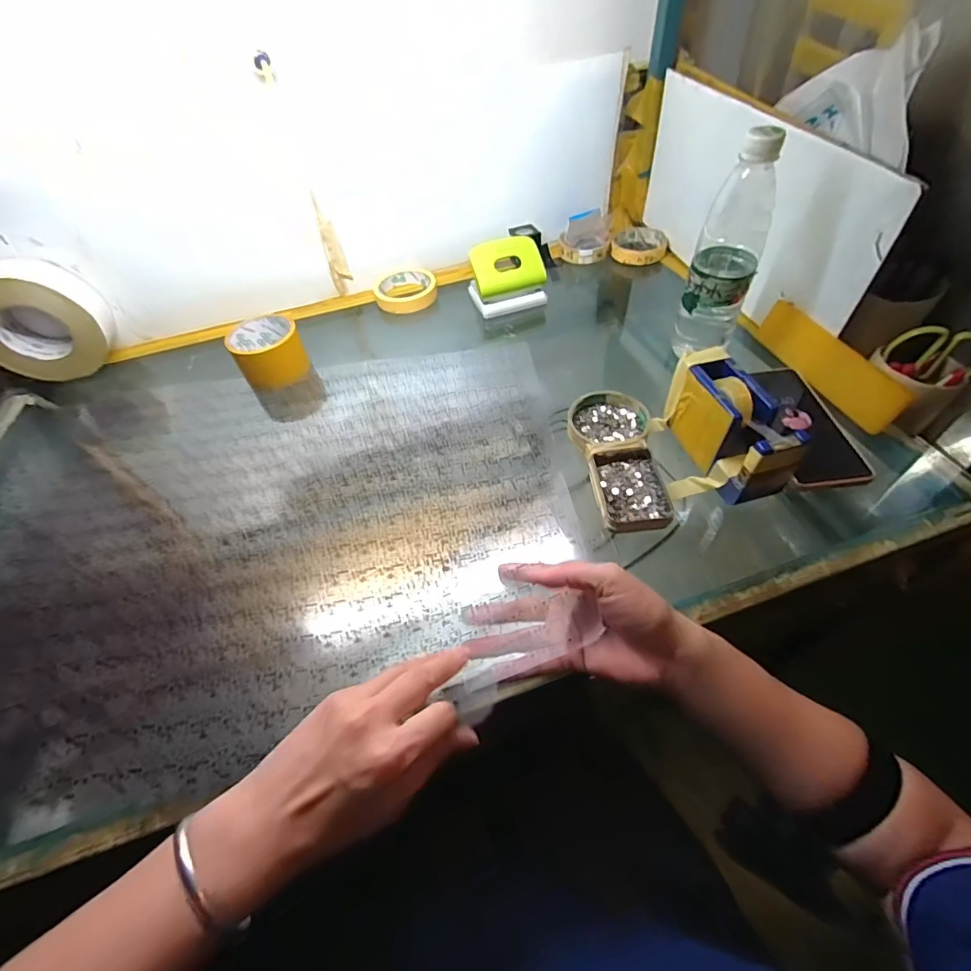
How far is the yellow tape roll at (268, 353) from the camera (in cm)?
60.3
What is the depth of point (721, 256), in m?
0.456
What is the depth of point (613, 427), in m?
0.484
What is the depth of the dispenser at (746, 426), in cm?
43.3
